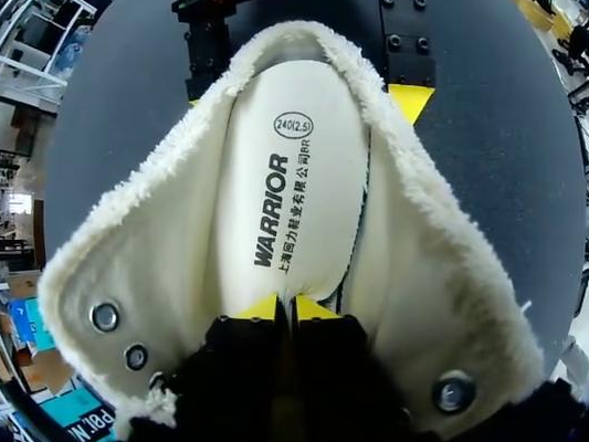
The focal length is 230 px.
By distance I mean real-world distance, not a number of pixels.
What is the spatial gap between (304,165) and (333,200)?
0.061 feet

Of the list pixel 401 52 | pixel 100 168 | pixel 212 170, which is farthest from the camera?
pixel 100 168

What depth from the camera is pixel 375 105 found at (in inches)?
2.50

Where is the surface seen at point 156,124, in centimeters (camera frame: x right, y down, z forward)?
(-10.5, -7.3, 14.4)

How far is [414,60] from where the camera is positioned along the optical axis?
2.58 inches

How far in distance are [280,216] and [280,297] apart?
3.8 centimetres

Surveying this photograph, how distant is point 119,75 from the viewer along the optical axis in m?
0.164

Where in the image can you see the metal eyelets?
[103,317]

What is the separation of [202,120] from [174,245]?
47mm

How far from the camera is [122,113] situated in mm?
157

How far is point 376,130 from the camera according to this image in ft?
0.226

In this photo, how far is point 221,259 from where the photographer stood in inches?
4.00

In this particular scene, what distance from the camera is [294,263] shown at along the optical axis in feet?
0.331

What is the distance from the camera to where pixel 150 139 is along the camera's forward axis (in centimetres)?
14.5

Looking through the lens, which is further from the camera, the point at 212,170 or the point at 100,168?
the point at 100,168

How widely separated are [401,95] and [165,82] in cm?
17.4

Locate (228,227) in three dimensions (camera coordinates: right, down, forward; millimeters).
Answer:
(-29, 3, 100)

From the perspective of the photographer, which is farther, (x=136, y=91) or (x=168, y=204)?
(x=136, y=91)
